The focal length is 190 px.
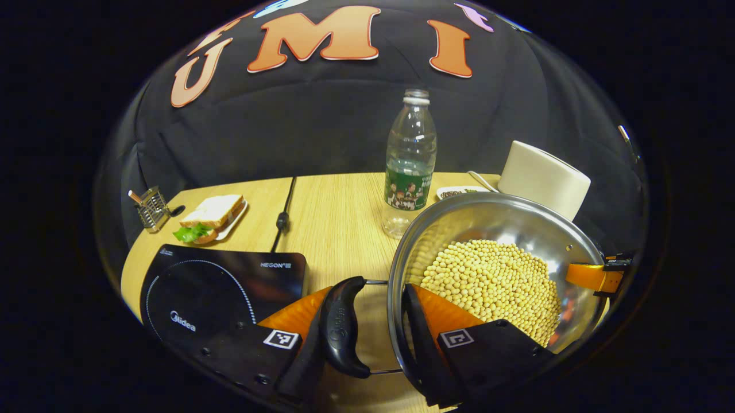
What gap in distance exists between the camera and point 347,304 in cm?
10.4

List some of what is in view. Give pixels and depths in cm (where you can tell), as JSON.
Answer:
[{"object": "water bottle", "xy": [409, 155]}, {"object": "counter", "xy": [339, 218], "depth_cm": 31.6}, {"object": "induction cooktop", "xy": [212, 287]}]

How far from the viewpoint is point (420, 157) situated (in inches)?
7.03

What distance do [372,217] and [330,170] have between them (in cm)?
31.1

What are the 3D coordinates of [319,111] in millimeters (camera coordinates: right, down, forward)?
(-131, -298, 430)

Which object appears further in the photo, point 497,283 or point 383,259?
point 383,259

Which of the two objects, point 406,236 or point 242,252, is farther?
point 242,252

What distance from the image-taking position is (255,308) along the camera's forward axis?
0.113 m

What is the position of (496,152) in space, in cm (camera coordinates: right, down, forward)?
(48.9, -23.5, 53.9)

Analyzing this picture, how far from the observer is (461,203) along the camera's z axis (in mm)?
184

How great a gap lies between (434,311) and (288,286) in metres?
0.125

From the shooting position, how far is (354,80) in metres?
0.375

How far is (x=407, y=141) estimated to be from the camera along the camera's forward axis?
6.92 inches

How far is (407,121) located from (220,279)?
0.277 metres

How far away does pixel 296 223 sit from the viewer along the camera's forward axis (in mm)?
299

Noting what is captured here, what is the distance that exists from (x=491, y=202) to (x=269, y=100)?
1.888 feet

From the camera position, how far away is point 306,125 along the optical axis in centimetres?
45.3

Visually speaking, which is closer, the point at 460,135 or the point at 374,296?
the point at 374,296
